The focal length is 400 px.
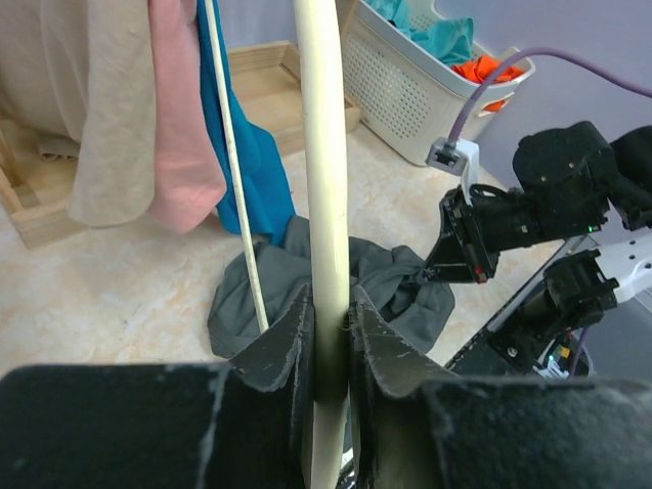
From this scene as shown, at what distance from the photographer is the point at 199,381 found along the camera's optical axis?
3.4cm

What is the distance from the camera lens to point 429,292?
501 mm

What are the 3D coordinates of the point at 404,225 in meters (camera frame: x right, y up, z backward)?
(0.134, 0.032, -0.678)

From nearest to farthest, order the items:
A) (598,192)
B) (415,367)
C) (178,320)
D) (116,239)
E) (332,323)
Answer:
(415,367), (332,323), (598,192), (178,320), (116,239)

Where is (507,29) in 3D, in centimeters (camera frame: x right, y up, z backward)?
(35.7, 42.5, -77.5)

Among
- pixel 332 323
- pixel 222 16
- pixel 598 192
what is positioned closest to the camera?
pixel 332 323

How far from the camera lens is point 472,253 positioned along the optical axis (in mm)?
425

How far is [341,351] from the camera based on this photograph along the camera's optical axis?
0.399 feet

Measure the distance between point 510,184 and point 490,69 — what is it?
0.26 metres

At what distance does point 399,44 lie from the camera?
660 millimetres

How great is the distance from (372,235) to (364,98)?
29.7 centimetres

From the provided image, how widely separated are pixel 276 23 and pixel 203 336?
729mm

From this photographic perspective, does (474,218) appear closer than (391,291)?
Yes

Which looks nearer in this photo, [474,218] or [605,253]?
[474,218]

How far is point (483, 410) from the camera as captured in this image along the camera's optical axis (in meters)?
0.03

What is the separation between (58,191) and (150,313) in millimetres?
211

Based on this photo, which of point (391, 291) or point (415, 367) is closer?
point (415, 367)

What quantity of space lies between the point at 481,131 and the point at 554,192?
1.935 feet

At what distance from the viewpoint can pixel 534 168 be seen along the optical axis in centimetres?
33.9

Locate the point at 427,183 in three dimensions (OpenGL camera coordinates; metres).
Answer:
(0.194, 0.117, -0.763)

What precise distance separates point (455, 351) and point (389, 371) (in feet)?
1.75

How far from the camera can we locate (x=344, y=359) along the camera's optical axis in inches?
4.81

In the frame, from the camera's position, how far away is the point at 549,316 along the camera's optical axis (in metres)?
0.57
